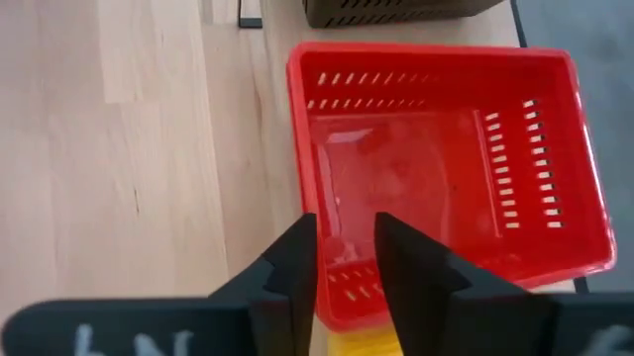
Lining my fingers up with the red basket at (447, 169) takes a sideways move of 9.3 centimetres right.
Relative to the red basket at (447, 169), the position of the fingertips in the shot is lower.
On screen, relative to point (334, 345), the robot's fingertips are higher.
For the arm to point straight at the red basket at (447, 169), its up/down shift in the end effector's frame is 2.8 centimetres down.
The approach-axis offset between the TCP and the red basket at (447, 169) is 14.8 centimetres.
